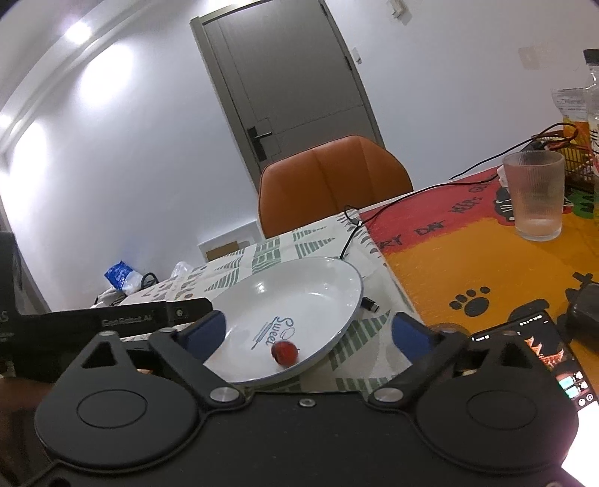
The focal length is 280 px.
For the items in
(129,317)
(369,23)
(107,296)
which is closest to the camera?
(129,317)

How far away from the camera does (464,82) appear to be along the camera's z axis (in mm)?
672

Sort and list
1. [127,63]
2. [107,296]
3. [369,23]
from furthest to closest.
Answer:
1. [107,296]
2. [127,63]
3. [369,23]

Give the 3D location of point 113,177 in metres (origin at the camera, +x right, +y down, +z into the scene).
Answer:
(-1.444, -0.520, 1.675)

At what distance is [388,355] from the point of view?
21.5cm

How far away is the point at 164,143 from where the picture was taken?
163.5 cm

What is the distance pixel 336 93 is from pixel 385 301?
168.8cm

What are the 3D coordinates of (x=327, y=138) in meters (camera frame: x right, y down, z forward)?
(0.127, -0.695, 1.697)

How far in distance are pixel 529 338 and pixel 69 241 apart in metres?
2.793

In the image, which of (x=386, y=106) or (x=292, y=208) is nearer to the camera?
(x=292, y=208)

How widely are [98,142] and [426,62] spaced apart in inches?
85.36

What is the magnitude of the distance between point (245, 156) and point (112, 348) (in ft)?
5.861

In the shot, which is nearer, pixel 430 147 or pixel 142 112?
pixel 430 147

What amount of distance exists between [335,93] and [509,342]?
1842mm

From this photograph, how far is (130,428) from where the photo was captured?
1.50 inches

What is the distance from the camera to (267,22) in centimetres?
139.9

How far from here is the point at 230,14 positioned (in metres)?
1.354

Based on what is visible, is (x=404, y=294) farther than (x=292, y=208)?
No

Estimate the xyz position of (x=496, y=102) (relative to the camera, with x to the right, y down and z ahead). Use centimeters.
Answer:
(53.5, -40.9, 57.8)

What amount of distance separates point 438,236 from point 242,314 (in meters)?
0.295

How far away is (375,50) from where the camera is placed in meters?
1.145

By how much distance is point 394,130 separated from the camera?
1.457 meters

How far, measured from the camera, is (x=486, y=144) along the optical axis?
72.8 cm
